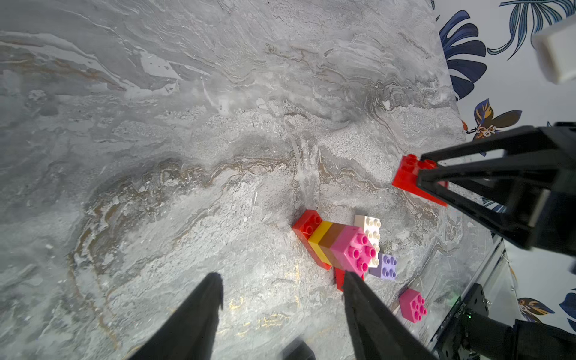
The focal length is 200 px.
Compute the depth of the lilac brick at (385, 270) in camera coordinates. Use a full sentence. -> Measured from the camera, the lilac brick at (385, 270) is 28.8 centimeters away.
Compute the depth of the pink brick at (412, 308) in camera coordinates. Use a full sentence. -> Measured from the camera, the pink brick at (412, 308) is 31.4 centimeters away.
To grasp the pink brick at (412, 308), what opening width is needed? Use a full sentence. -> In reality, the pink brick at (412, 308) is 3.9 centimeters wide.
